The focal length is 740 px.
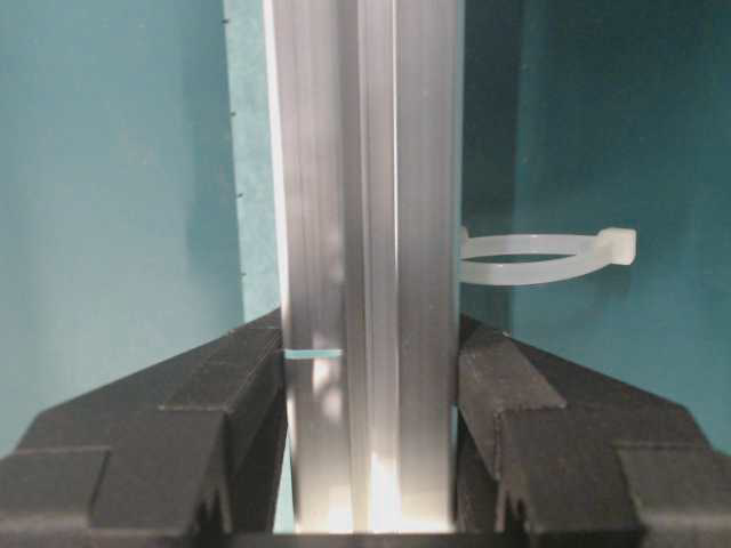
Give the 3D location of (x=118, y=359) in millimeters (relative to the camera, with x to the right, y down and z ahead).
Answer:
(-64, 20, 195)

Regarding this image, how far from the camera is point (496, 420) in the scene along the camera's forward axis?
3.92 inches

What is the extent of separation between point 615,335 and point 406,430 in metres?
0.092

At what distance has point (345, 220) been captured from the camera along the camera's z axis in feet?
0.385

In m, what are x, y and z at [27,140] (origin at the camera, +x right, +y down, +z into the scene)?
(-0.079, -0.034, 0.177)

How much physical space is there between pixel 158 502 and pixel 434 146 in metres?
0.065

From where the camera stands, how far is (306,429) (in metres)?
0.127

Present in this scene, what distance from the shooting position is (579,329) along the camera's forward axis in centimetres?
19.4

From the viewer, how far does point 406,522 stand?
5.07 inches

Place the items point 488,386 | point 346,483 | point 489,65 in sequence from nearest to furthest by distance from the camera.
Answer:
point 488,386, point 346,483, point 489,65

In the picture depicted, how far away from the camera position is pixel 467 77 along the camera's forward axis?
174 mm

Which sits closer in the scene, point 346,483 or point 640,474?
point 640,474

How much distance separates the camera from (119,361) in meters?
0.195

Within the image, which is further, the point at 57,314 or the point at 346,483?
the point at 57,314

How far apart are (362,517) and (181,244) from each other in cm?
8.8

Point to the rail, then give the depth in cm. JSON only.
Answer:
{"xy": [366, 137], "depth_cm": 11.4}

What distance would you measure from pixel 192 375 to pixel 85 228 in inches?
3.70

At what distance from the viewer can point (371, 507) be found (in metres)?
0.129
